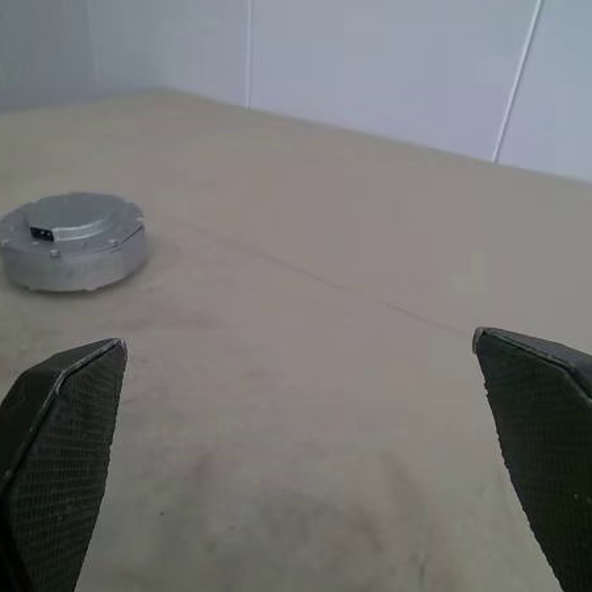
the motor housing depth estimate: 30 centimetres
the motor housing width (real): 8 centimetres
